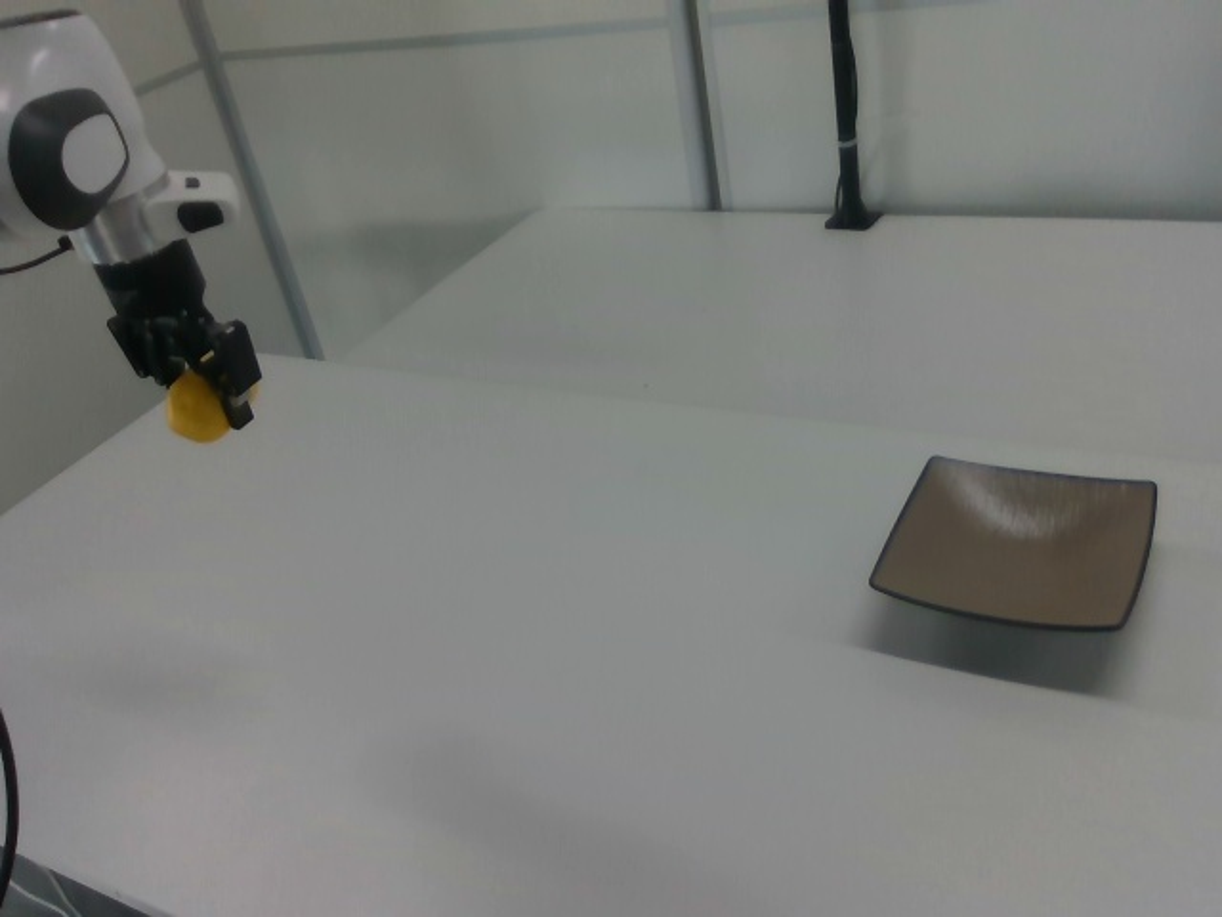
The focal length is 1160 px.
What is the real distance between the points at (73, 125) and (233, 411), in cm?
29.3
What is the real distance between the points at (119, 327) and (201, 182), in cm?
16.2
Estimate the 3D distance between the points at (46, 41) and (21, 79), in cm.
3.9
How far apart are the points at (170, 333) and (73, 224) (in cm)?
17.0
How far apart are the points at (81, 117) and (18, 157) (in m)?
0.055
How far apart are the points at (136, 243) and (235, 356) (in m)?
0.118
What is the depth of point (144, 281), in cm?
91.2
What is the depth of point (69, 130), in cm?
77.2
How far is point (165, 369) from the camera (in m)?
1.005
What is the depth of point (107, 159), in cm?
81.0
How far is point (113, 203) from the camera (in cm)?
86.8
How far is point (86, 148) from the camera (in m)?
0.790
